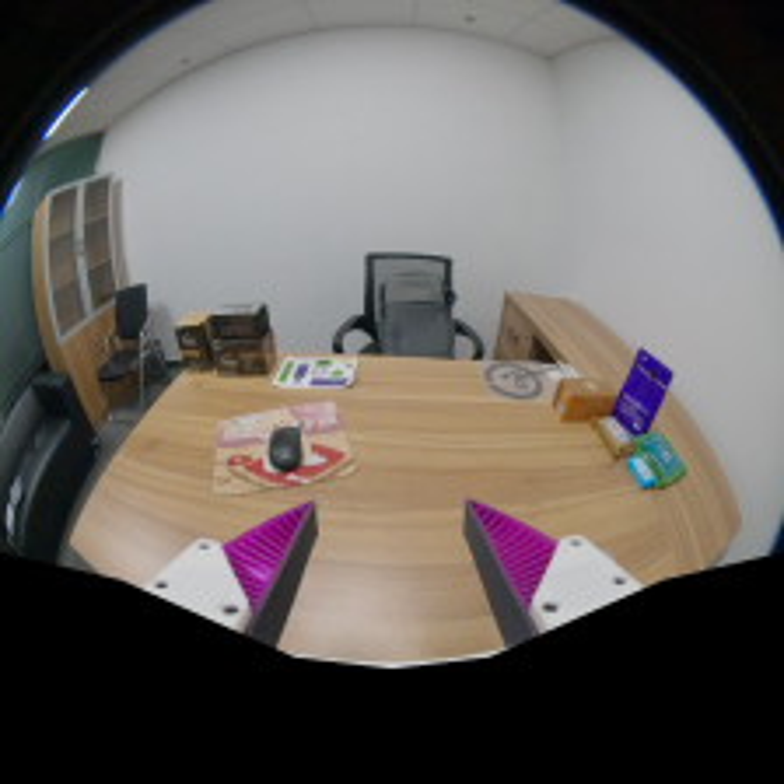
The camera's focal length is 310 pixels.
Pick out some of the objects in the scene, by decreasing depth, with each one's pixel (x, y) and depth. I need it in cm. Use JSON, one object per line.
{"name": "black chair", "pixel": [383, 271], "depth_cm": 138.9}
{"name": "black office chair", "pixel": [407, 299], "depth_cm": 132.6}
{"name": "wooden cabinet", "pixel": [519, 337], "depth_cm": 128.9}
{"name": "brown cardboard box", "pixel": [232, 355], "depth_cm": 68.5}
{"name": "brown cardboard box", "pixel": [194, 330], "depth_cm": 65.6}
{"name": "brown cardboard box", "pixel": [575, 397], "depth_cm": 58.4}
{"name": "purple box", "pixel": [649, 379], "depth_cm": 51.4}
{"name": "black computer mouse", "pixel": [285, 442], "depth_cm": 50.3}

